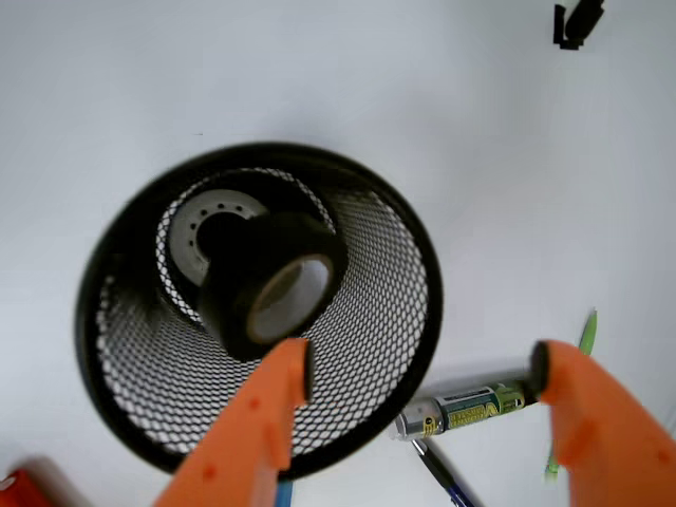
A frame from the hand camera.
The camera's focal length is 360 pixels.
* **the point at 348,415 camera depth:** 4.5 in
* **range the point at 543,301 to the point at 136,94:** 10.7 in
* **camera-to-point at 543,301 distance:** 10.2 in
* **the point at 531,212 distance from lens:** 9.4 in
* **the point at 555,99 camera depth:** 9.0 in
* **the point at 453,274 to the point at 648,179 straight line:** 6.9 in
